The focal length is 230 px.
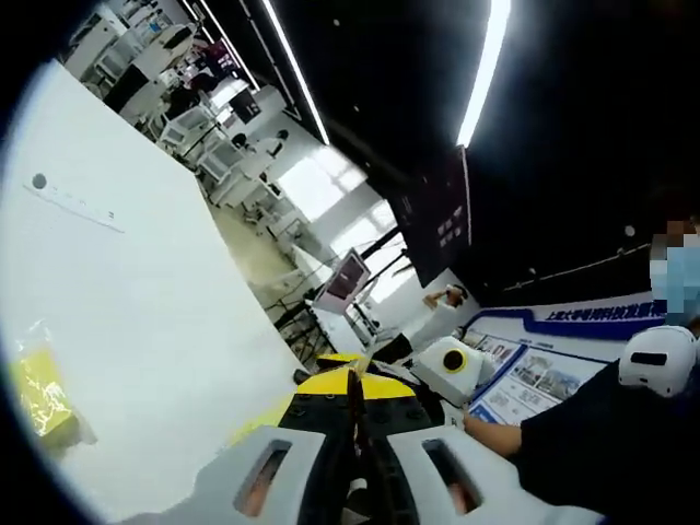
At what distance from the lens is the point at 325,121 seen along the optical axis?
4672 millimetres

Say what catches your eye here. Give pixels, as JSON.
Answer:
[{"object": "blue wall display", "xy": [547, 350]}, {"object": "table", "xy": [141, 306]}]

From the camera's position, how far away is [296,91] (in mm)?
4473

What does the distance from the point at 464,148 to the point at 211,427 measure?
3.109ft

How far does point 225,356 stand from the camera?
1.234ft

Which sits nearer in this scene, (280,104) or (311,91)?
(311,91)

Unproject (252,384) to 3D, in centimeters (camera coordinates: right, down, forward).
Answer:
(-20.2, 24.0, 38.0)

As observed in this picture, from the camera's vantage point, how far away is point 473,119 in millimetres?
1413

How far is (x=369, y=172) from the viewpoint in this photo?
5.231 metres

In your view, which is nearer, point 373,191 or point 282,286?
point 282,286

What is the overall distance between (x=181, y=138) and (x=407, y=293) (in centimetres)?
457.2

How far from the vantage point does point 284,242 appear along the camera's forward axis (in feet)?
16.062

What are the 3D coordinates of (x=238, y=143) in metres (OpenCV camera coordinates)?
(-1.442, -1.484, 2.361)

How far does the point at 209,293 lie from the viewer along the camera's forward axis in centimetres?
47.0

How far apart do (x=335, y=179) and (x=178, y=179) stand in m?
4.865

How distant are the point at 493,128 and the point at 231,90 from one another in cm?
679.8

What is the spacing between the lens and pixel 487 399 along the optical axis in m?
1.622

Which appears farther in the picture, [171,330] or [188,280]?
[188,280]
